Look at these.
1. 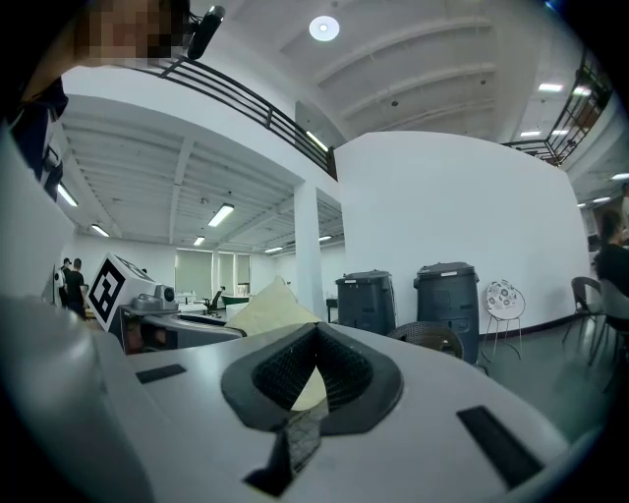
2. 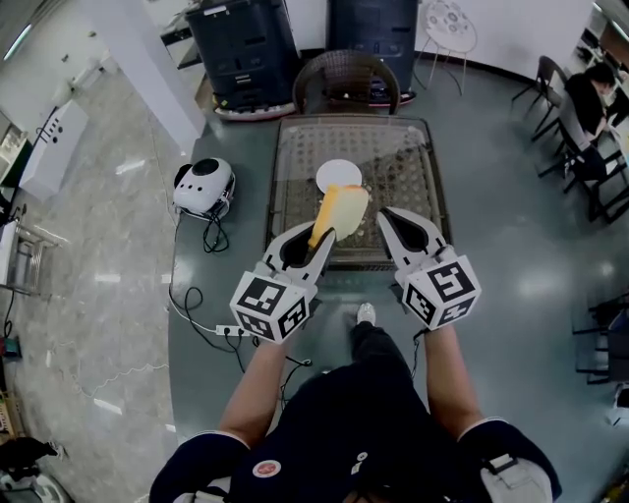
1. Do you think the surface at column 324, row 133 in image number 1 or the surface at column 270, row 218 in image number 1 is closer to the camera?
surface at column 270, row 218 in image number 1
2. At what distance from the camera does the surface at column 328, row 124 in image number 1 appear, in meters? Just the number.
3.43
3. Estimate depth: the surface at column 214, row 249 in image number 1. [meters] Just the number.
5.00
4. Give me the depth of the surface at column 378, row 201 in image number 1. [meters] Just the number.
2.24
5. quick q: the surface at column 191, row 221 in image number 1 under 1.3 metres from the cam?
No
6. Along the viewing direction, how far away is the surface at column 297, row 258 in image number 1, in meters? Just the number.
1.88
